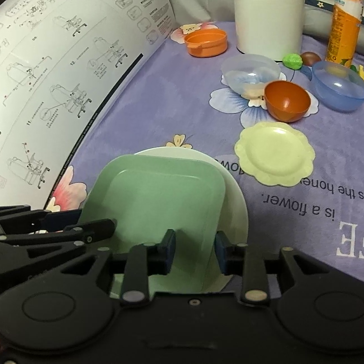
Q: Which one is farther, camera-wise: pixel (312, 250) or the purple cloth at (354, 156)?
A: The purple cloth at (354, 156)
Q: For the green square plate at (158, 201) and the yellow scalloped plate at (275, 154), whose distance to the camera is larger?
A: The yellow scalloped plate
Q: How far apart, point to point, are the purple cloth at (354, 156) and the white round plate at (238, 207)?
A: 7.2 inches
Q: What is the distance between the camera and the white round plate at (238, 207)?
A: 7.3 inches
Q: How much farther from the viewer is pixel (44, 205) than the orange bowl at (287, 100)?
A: 3.1 inches
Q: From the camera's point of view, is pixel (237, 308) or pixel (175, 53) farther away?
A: Pixel (175, 53)
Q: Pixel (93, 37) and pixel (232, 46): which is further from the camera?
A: Pixel (232, 46)
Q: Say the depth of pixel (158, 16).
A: 16.2 inches
